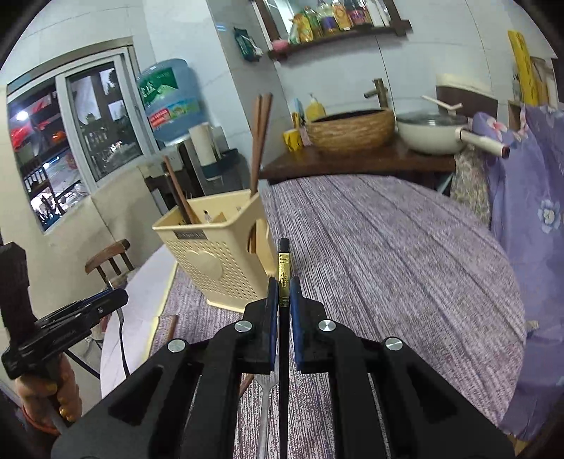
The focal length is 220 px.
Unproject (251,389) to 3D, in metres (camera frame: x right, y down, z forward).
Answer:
(-0.034, 0.177, 0.189)

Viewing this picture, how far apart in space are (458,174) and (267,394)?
760mm

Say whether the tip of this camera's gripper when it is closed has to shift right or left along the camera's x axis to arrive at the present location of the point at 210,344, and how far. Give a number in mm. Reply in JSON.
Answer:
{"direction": "left", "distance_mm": 26}

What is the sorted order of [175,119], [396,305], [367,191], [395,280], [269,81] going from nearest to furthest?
1. [396,305]
2. [395,280]
3. [367,191]
4. [175,119]
5. [269,81]

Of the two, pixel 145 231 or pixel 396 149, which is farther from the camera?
pixel 145 231

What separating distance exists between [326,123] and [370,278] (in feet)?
1.98

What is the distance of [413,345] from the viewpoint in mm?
176

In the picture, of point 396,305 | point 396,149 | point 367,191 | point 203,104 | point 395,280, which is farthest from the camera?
point 203,104

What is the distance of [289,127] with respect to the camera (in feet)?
3.72

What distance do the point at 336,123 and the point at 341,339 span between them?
0.74m

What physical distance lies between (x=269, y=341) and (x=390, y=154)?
0.77 m

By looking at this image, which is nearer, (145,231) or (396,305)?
(396,305)

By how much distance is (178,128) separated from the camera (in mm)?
803

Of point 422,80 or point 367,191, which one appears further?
point 422,80

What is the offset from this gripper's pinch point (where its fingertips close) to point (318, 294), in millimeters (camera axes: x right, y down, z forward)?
(48, 54, 155)

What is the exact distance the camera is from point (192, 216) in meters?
0.29

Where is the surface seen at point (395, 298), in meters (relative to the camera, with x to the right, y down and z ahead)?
(0.142, 0.088, 0.236)

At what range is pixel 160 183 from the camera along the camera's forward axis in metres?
0.93

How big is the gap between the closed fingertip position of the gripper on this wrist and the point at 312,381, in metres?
0.14

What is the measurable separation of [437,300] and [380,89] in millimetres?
947

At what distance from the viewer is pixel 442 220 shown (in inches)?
12.53

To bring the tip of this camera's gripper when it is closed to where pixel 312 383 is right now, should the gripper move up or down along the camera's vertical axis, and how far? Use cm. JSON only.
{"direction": "down", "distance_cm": 12.3}

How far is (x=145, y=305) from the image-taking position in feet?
1.16

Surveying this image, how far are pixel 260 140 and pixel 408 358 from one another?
0.21 metres

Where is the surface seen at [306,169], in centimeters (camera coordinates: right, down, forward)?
(8.9, -22.1, 80.0)

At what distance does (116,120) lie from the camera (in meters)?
0.79

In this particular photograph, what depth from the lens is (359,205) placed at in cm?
44.3
